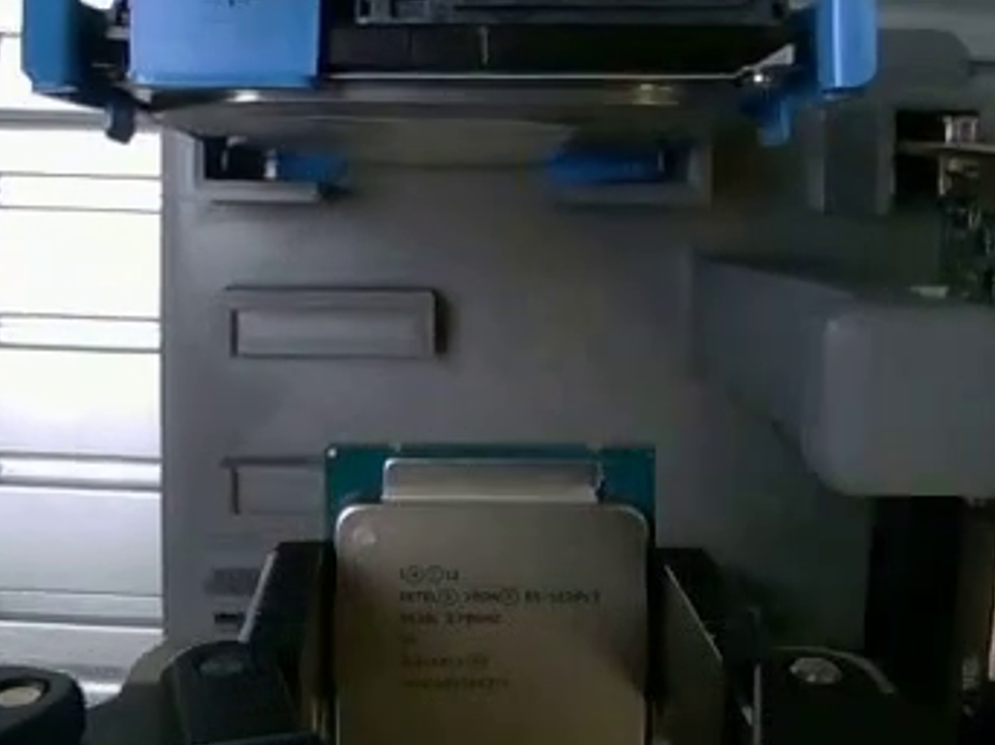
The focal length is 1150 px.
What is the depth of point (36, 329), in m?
0.320
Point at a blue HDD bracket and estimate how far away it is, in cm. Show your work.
Location: (236, 21)
Edges: (24, 38), (874, 46)
Size in the image = sqrt((874 - 24)^2 + (46 - 38)^2) = 850 px
True size: about 11.0 cm
Depth = focal length * true size / size in the image = 1150 * 11.0 / 850 = 14.9 cm
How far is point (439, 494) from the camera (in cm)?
14.3
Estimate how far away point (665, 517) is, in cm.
30.7
